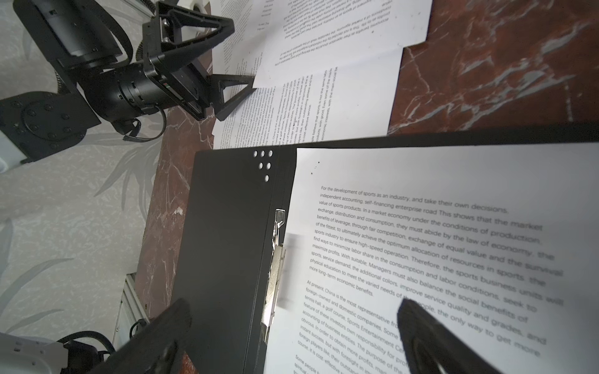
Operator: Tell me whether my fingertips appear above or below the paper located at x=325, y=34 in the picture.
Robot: Below.
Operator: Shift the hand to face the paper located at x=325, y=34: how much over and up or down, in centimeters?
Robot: 4.0 centimeters to the right and 12.5 centimeters up.
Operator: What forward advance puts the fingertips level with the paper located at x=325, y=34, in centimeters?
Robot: 21.5 centimeters.
